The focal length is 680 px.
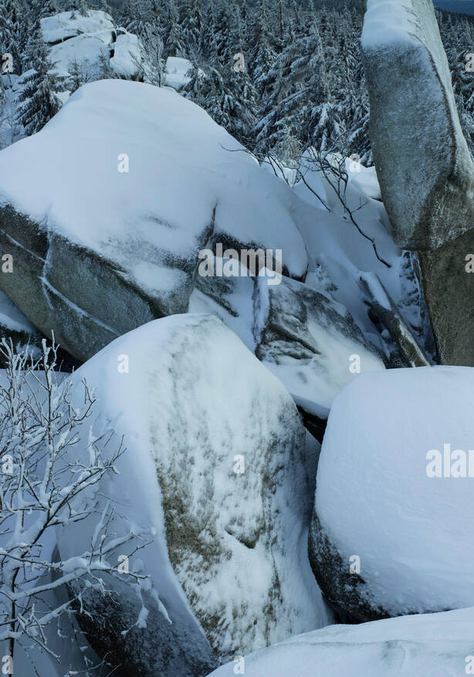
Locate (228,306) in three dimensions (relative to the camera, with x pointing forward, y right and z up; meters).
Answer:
(9.92, -0.13, 0.48)

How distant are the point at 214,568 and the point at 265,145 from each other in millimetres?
25444

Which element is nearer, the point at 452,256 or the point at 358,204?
the point at 452,256

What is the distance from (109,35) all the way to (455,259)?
33402mm

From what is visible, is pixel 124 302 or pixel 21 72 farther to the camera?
pixel 21 72

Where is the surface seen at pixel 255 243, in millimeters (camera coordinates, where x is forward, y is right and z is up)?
(10347, 291, 1459)

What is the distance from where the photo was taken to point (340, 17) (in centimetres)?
7257

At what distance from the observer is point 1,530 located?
6.92 m

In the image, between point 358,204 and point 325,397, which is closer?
point 325,397

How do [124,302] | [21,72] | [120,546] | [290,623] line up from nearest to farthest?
[120,546]
[290,623]
[124,302]
[21,72]

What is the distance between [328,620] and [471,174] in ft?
18.3

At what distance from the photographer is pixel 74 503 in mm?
6147

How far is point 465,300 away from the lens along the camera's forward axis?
9.98 meters

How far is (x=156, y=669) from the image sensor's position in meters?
6.25

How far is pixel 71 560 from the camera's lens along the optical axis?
5.39 meters

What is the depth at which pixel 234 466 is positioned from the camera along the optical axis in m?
7.01

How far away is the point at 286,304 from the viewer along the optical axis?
9688 millimetres

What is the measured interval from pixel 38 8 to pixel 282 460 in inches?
1993

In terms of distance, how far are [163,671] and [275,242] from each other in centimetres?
636

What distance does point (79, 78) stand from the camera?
32310 mm

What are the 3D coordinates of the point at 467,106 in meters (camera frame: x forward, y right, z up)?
(36.62, 12.67, 12.77)

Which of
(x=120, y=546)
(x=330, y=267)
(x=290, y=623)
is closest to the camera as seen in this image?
(x=120, y=546)

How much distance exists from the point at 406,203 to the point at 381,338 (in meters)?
2.92
